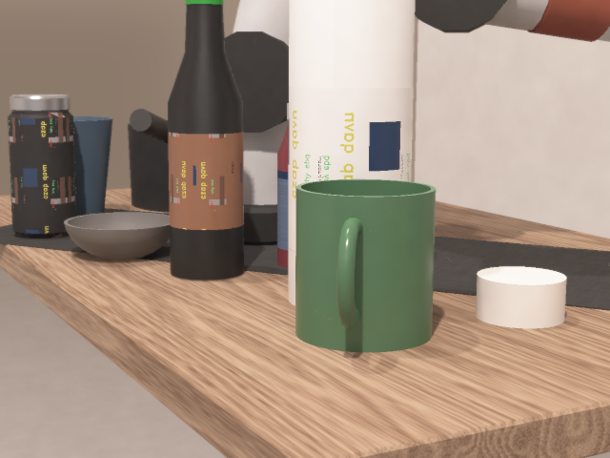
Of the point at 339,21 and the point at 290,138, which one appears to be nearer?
the point at 339,21

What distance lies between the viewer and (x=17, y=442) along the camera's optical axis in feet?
8.741

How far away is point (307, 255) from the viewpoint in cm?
62.8

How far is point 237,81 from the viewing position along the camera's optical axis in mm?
943

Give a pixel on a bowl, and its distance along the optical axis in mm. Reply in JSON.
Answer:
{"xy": [119, 239], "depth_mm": 860}

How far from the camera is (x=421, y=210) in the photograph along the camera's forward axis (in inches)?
24.33

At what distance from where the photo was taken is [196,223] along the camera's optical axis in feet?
2.631

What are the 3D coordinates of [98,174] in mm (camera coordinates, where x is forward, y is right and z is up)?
(1060, -214, 57)

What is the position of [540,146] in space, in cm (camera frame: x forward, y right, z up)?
(133.8, 30.8, 10.8)

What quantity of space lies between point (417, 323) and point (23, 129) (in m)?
0.497

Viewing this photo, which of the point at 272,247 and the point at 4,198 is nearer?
the point at 272,247

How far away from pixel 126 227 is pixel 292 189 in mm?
274

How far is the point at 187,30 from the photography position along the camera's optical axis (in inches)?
31.44

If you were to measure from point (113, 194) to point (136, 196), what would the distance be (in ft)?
0.426

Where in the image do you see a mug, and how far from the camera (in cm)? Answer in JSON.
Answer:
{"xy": [379, 265], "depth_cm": 61.0}

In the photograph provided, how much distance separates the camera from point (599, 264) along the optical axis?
0.879m

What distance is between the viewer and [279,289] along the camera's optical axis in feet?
2.569

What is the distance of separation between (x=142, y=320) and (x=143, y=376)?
66 millimetres

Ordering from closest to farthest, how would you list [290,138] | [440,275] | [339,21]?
[339,21]
[290,138]
[440,275]
